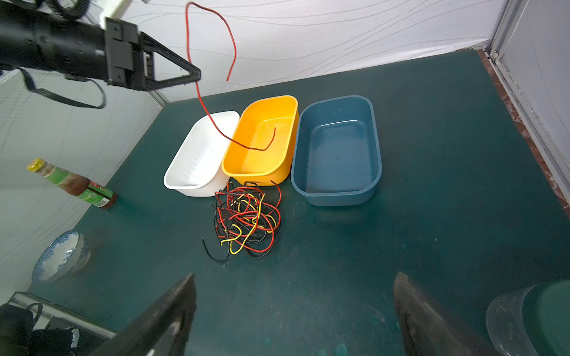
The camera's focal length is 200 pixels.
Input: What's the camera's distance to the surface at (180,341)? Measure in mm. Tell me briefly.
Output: The surface at (180,341) sits 83 millimetres from the camera.
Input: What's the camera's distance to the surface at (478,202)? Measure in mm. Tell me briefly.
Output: The surface at (478,202) sits 323 millimetres from the camera.
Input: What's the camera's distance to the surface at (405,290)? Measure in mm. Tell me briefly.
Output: The surface at (405,290) sits 84 millimetres from the camera.
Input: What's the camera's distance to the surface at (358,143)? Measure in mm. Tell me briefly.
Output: The surface at (358,143) sits 456 millimetres from the camera.
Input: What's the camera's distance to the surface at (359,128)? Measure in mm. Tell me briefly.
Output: The surface at (359,128) sits 479 millimetres from the camera.
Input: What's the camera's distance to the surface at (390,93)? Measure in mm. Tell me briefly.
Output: The surface at (390,93) sits 518 millimetres from the camera.
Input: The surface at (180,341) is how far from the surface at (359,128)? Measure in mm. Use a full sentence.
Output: The actual distance between the surface at (359,128) and the surface at (180,341) is close to 475 millimetres.
